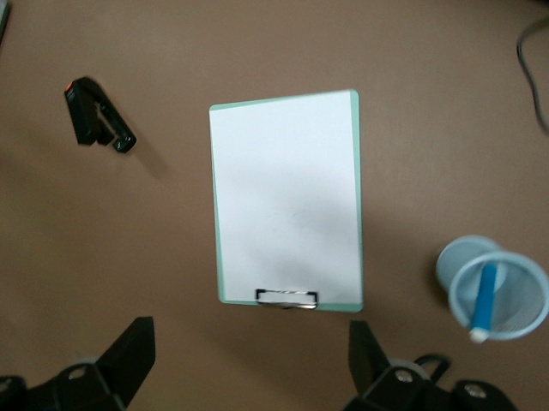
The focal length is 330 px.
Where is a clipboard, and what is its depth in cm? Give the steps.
Position in the image: (286, 151)
Endpoints: (283, 97), (288, 306)
Size in the image = sqrt((288 - 283)^2 + (306 - 97)^2) = 209 px
True size: about 30.6 cm
Distance = focal length * true size / size in the image = 330 * 30.6 / 209 = 48.3 cm
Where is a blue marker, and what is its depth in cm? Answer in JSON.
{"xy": [481, 323], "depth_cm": 33.5}
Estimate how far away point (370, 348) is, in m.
0.121
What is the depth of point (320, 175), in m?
0.470
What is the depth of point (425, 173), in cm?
43.4
